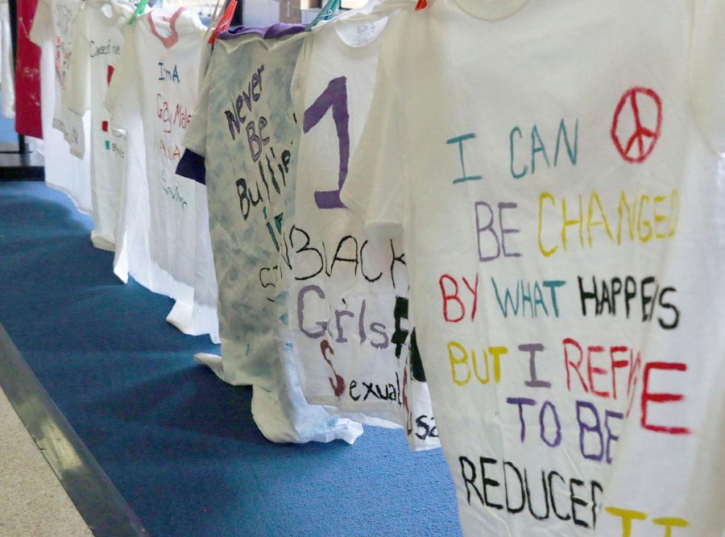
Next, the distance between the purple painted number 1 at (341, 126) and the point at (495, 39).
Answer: 0.43 m
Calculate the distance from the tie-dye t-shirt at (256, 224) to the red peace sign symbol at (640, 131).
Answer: 0.98 m
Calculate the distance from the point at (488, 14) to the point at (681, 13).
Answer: 0.26 m
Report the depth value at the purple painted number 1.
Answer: 1.86 m
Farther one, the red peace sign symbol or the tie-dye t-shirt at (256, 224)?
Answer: the tie-dye t-shirt
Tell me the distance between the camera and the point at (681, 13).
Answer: 1.31 m
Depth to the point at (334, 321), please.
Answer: 1.93 m
